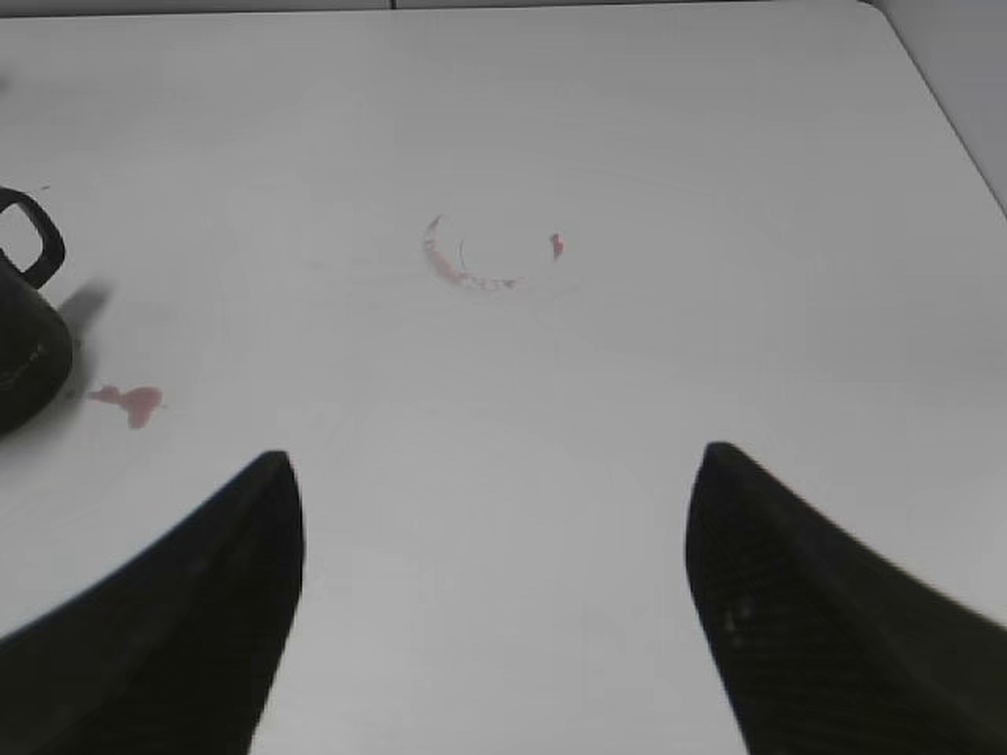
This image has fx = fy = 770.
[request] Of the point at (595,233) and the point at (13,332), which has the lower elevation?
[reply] point at (595,233)
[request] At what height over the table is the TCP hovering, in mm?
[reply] 211
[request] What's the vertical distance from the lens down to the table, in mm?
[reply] 323
